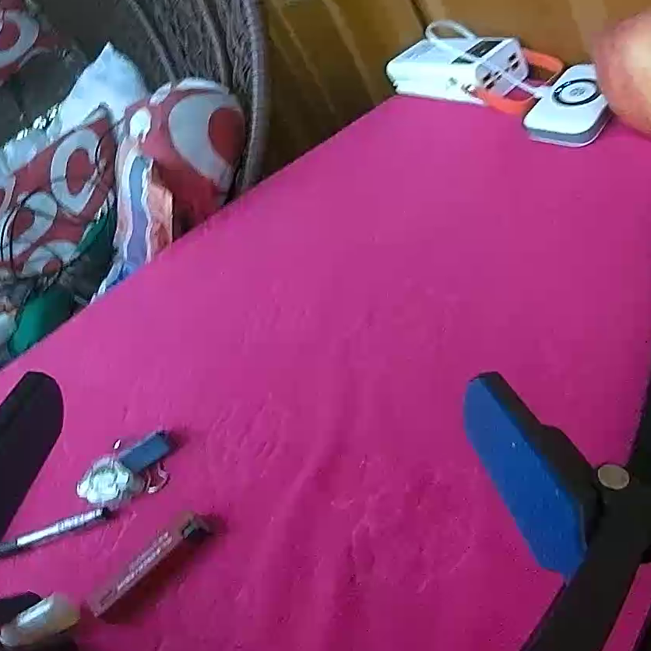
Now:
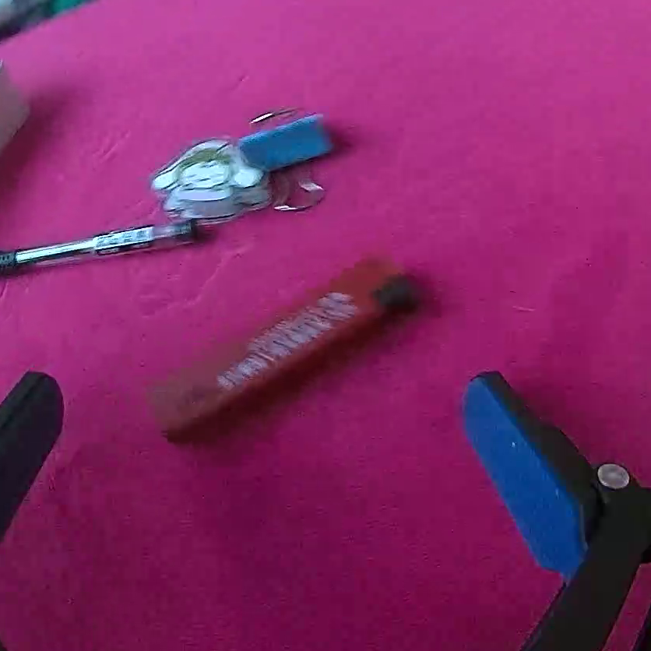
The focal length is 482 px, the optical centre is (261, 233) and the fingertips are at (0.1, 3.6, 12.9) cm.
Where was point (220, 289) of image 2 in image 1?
[123, 542]
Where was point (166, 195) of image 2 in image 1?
[86, 495]
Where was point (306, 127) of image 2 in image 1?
[152, 441]
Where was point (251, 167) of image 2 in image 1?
[125, 471]
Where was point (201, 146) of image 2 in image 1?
[99, 462]
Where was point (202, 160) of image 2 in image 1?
[100, 471]
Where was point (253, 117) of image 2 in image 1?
[122, 440]
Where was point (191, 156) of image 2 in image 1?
[95, 469]
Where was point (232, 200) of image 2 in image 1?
[122, 491]
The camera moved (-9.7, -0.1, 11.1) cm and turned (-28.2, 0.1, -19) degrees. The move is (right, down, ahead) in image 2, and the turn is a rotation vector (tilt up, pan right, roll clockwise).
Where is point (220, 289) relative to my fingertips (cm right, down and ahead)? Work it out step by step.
Same point in image 1: (123, 542)
Lens distortion: too large to triangulate
Depth: about 15.9 cm
Right of the camera = (x - centre x) * depth / focal length = (220 - 261) * 15.9 / 482 = -1.4 cm
Down from the camera = (y - centre y) * depth / focal length = (289 - 233) * 15.9 / 482 = 1.8 cm
From the fingertips = (right, down, depth) - fingertips = (-1.4, 1.8, 15.9) - (0.1, 3.6, 12.9) = (-1.5, -1.8, 3.0) cm
If I closed now, would that point be between the fingertips? no
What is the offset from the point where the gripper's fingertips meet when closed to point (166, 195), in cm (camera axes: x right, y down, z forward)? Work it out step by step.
Same point in image 1: (86, 495)
Lens distortion: too large to triangulate
Depth: about 17.7 cm
Right of the camera = (x - centre x) * depth / focal length = (166 - 261) * 17.7 / 482 = -3.5 cm
Down from the camera = (y - centre y) * depth / focal length = (195 - 233) * 17.7 / 482 = -1.4 cm
From the fingertips = (right, down, depth) - fingertips = (-3.5, -1.4, 17.7) - (0.1, 3.6, 12.9) = (-3.6, -5.0, 4.8) cm
If I closed now, would that point be between the fingertips? no
